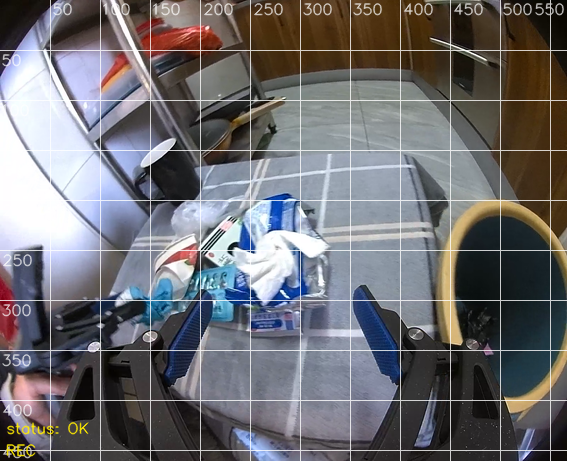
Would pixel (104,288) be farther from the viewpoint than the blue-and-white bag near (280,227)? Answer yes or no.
yes

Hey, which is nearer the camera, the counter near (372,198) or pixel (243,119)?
the counter near (372,198)

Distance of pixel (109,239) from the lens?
547 mm

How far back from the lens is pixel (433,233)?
222 mm

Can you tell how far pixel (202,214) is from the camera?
301 mm

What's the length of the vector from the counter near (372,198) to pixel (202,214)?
242 mm

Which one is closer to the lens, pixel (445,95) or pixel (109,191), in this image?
pixel (109,191)

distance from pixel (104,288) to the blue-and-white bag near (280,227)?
660 mm

